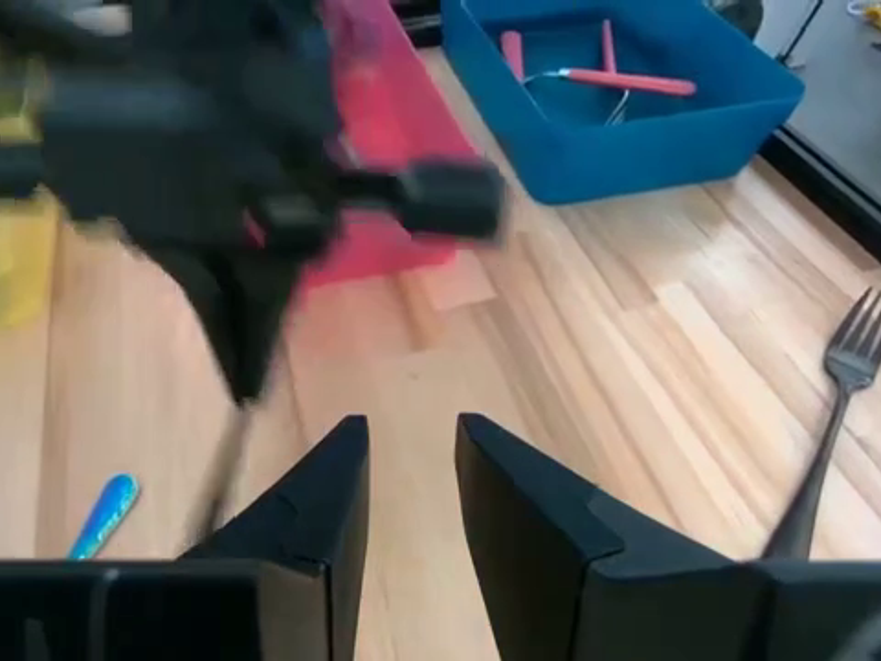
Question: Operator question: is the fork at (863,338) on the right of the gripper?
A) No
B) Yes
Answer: B) Yes

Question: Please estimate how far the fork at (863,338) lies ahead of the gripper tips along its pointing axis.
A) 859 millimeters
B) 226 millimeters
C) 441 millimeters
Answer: B) 226 millimeters

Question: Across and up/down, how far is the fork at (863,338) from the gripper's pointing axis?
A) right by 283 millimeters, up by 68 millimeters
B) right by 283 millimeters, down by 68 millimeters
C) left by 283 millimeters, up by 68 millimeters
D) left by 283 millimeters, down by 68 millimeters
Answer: B) right by 283 millimeters, down by 68 millimeters

